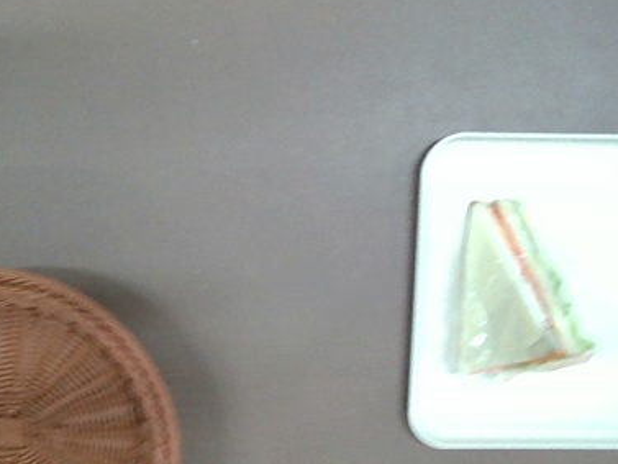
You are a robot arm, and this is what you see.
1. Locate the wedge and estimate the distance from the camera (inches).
(x=515, y=295), 18.7 inches
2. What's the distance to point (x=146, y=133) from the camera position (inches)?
It's roughly 20.5 inches from the lens.
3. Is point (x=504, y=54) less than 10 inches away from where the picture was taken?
nope
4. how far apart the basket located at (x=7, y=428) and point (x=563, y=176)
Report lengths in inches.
It's about 20.1 inches.
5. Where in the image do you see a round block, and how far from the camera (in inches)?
I can't answer that: there isn't a round block in the photo.
